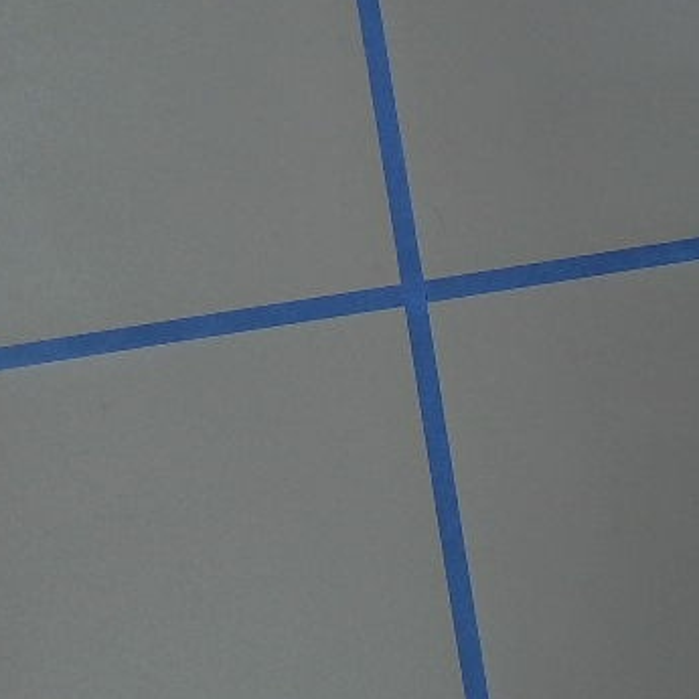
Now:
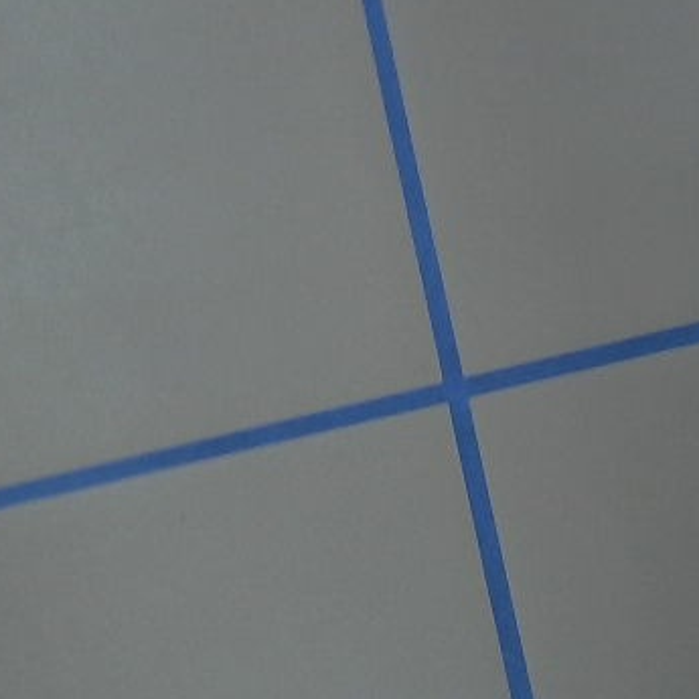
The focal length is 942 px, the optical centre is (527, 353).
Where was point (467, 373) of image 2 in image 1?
[427, 277]
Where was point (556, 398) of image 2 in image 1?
[520, 309]
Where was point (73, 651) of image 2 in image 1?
out of view
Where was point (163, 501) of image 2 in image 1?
[85, 391]
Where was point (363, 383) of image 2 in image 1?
[315, 280]
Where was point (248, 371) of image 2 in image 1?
[188, 257]
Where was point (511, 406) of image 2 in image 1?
[473, 314]
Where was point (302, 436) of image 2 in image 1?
[245, 331]
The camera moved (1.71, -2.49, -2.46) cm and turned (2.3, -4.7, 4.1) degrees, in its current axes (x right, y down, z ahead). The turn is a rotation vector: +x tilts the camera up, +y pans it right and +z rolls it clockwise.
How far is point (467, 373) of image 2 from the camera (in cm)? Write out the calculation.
Same point in image 1: (427, 277)
Lens distortion: small
Without the rotation = (427, 277) rotated by (-2.3, 4.7, -4.1) degrees = (501, 320)
Disparity in y = 320 - 373 = -53 px
Pixels from centre = 320 - 353 = -33 px
Depth = (focal length * move down - pixels from centre * move ahead) / disparity = (942 * (-2.49) - (-33) * (-2.46)) / (-53) = (-2345.58 - 81.18) / (-53) = -2426.76 / (-53) = 45.8 cm
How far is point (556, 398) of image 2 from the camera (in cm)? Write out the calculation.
Same point in image 1: (520, 309)
Lens distortion: small
Without the rotation = (520, 309) rotated by (-2.3, 4.7, -4.1) degrees = (596, 345)
Disparity in y = 345 - 398 = -53 px
Pixels from centre = 345 - 353 = -8 px
Depth = (focal length * move down - pixels from centre * move ahead) / disparity = (942 * (-2.49) - (-8) * (-2.46)) / (-53) = (-2345.58 - 19.68) / (-53) = -2365.26 / (-53) = 44.6 cm
